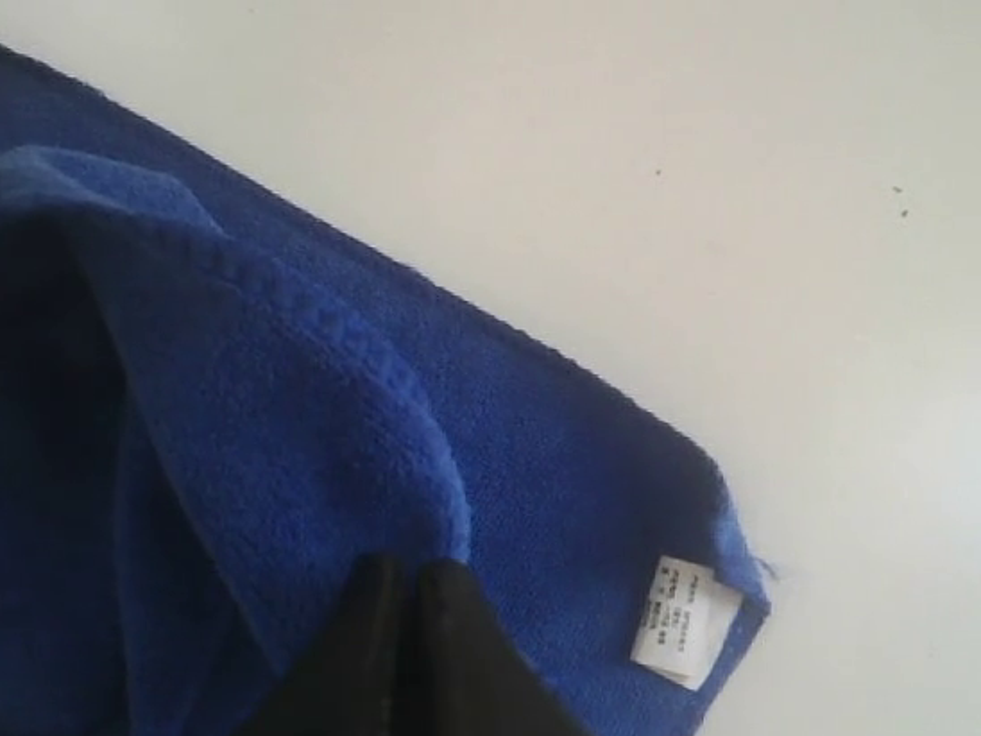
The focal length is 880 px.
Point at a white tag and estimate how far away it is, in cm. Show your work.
Location: (688, 616)
Endpoints: (661, 673), (706, 567)
Span in the image = √((706 − 661)² + (673 − 567)²) = 115 px
Physical span ≈ 2.6 cm
Distance from the camera = focal length × physical span / span in the image = 880 × 2.6 / 115 = 19.9 cm
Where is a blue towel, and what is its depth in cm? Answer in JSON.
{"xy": [79, 643], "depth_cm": 19.1}
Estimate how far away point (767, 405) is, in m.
0.22
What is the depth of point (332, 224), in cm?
23.1
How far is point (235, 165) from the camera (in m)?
0.23
